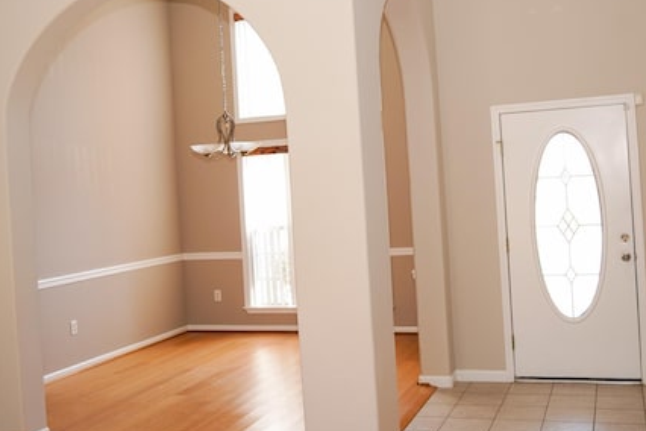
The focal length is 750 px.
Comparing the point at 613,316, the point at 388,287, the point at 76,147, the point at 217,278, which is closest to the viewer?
the point at 388,287

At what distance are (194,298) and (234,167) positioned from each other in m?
1.54

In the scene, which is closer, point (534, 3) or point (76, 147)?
point (534, 3)

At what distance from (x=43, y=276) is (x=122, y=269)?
106 cm

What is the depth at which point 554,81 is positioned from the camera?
5415 mm

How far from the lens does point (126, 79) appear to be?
760 cm

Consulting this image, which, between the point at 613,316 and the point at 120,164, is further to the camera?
the point at 120,164

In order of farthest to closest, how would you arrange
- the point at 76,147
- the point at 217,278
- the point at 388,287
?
the point at 217,278 → the point at 76,147 → the point at 388,287

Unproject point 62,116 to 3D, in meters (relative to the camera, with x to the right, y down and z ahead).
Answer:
(-2.35, -0.90, 6.75)

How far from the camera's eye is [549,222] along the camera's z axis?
18.0ft

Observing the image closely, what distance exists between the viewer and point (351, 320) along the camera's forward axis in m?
3.96

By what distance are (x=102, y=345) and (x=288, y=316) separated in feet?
6.39

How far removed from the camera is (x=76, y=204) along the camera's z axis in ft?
22.5

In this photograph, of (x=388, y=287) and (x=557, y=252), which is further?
(x=557, y=252)

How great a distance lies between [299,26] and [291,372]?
10.7 feet

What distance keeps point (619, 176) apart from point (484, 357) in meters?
1.66

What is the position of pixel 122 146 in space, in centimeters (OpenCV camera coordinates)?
(-202, -70, 753)

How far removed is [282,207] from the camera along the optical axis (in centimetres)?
807

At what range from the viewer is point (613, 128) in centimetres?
530

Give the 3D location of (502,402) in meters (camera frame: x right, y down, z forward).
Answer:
(1.21, 1.26, 5.09)

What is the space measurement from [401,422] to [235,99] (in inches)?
175

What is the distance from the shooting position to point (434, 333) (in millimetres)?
5538

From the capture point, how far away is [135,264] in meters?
7.63
